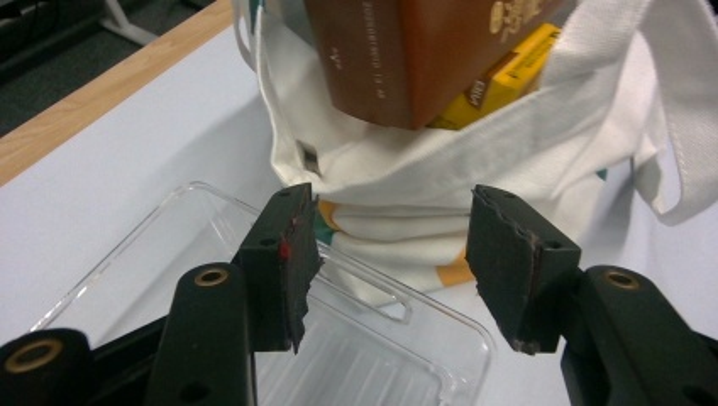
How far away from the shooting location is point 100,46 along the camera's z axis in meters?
1.488

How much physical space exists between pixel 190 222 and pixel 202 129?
94mm

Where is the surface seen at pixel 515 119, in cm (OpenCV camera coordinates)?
(6.1, -3.3, 14.3)

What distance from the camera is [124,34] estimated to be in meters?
1.478

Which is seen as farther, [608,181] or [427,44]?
[608,181]

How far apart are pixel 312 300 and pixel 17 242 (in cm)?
21.0

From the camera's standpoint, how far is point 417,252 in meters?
0.205

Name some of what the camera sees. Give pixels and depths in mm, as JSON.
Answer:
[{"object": "yellow box", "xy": [510, 71], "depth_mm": 174}]

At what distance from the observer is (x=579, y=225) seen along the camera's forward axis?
227 mm

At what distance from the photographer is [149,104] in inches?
13.03

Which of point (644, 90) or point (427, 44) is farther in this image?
point (644, 90)

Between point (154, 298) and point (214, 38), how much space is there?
0.291 meters

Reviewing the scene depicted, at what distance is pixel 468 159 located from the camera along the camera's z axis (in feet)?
0.489

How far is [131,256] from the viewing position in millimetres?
243

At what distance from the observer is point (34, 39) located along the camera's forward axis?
1.517 meters

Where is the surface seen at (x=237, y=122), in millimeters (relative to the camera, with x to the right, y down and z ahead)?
(-104, -70, 316)

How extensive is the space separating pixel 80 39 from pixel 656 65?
6.463ft
